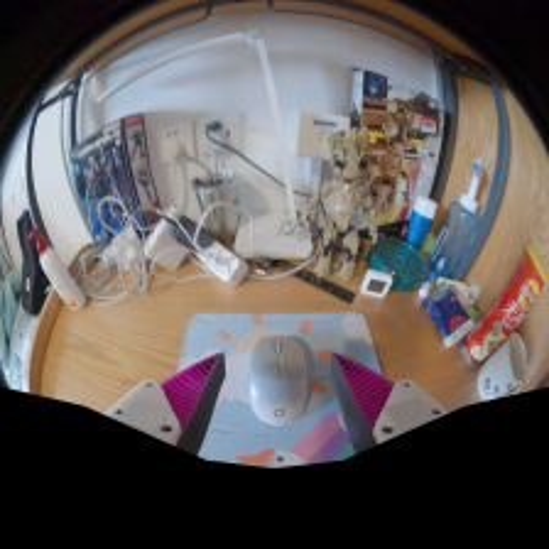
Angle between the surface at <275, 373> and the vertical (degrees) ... 85
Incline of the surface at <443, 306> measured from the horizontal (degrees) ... 8
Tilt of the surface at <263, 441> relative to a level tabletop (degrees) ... 0
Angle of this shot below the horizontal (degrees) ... 45
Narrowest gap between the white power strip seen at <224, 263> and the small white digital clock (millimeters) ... 182
